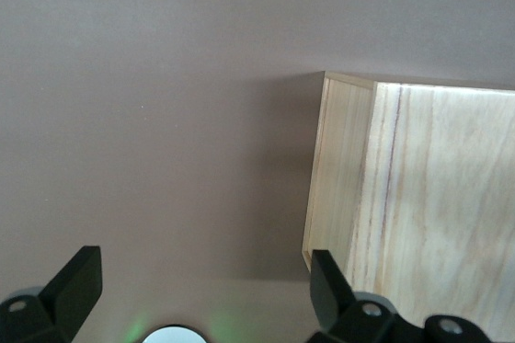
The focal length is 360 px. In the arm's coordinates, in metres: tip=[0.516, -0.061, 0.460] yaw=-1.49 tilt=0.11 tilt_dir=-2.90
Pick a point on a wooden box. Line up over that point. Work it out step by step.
Wooden box: at (429, 205)
Where the gripper would land: (218, 120)
Offset right in the image ≈ 0.260 m
Offset up in the image ≈ -0.080 m
Image right, in the arm's axes = (cos(yaw), sin(yaw)) = (cos(-1.49), sin(-1.49)) = (0.081, -0.997)
Image up, in the arm's axes = (-sin(yaw), cos(yaw)) = (0.997, 0.081)
Move = offset right × image right + offset up × image up = 0.260 × (0.081, -0.997) + (-0.080) × (0.997, 0.081) = (-0.059, -0.266) m
New position = tip + move = (0.516, -0.061) + (-0.059, -0.266) = (0.457, -0.327) m
Distance to move = √((-0.059)² + (-0.266)²) = 0.272 m
Lined up to begin with (within 0.02 m)? 0.272 ≥ 0.02, so no
